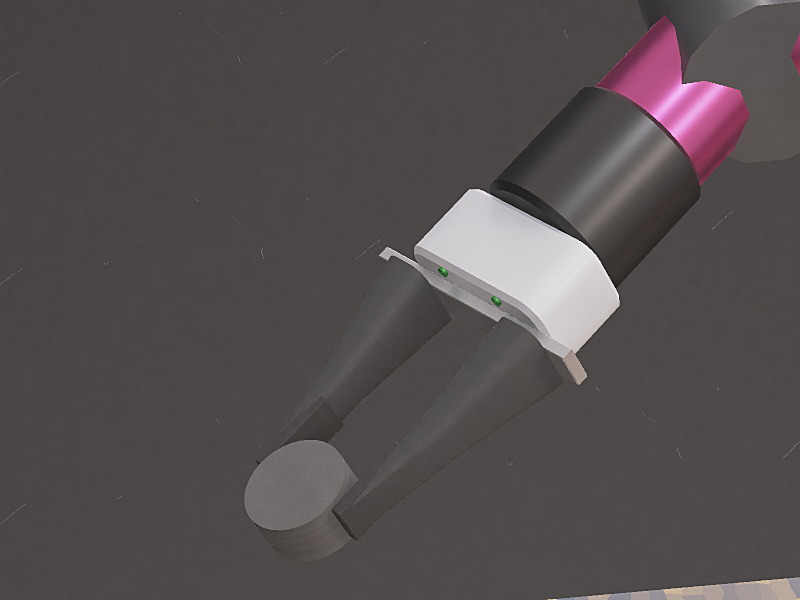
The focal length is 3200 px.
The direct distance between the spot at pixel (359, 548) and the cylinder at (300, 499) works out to 1.55 m.
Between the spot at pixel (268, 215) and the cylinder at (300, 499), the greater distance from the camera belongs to the spot at pixel (268, 215).
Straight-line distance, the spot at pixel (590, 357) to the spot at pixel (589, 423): 0.10 m.
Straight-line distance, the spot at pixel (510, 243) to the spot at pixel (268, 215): 1.93 m.
